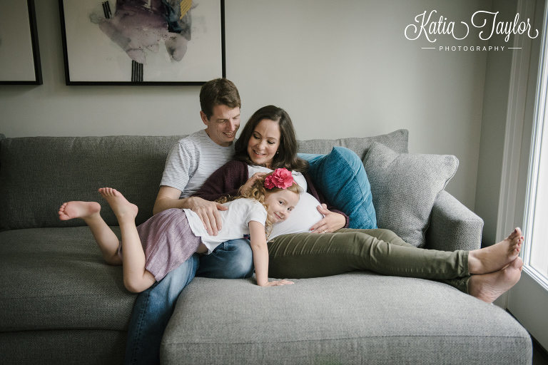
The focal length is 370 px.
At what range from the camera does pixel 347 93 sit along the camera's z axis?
235cm

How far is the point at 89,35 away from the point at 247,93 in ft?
3.16

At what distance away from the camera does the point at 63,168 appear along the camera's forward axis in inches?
75.5

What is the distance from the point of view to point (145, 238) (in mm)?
1396

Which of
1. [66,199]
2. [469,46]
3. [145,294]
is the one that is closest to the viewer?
[145,294]

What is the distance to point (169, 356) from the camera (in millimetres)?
1025

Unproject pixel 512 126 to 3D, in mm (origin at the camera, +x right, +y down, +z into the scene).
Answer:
(1208, -283, 1885)

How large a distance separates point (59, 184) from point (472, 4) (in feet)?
8.37

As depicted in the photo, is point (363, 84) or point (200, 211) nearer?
point (200, 211)

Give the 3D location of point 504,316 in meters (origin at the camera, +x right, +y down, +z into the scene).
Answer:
(0.70, 0.41, 1.13)

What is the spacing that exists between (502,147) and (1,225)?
268 centimetres

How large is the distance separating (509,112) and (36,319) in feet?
7.38

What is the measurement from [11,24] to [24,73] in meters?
0.27

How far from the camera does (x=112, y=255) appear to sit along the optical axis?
4.60 ft

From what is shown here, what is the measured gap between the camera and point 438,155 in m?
1.77

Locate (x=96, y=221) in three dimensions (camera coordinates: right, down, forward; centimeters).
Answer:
(-63, 14, 132)

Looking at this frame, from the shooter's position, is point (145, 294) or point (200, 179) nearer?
point (145, 294)

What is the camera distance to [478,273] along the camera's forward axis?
1.28 meters

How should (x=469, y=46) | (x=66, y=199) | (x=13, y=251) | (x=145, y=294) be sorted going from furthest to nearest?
(x=469, y=46) > (x=66, y=199) > (x=13, y=251) > (x=145, y=294)

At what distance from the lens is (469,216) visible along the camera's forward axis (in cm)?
148

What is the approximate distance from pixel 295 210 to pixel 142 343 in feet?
2.50

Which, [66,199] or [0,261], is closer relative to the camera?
[0,261]

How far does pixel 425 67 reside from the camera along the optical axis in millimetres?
2324
